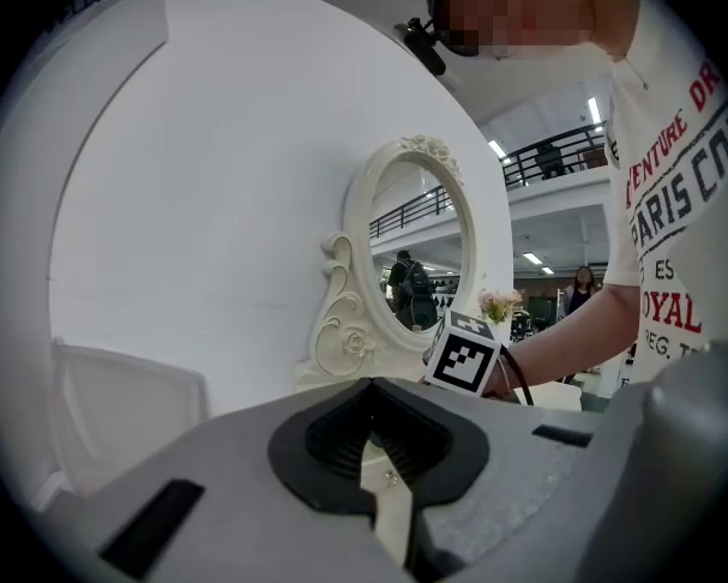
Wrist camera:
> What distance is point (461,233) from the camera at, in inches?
25.9 inches from the camera.
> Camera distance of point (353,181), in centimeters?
40.8 centimeters from the camera.
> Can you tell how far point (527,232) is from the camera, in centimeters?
281.5 centimeters.
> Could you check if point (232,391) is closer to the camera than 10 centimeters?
No
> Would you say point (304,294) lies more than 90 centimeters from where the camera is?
No
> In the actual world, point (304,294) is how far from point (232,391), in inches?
Around 10.7 inches.
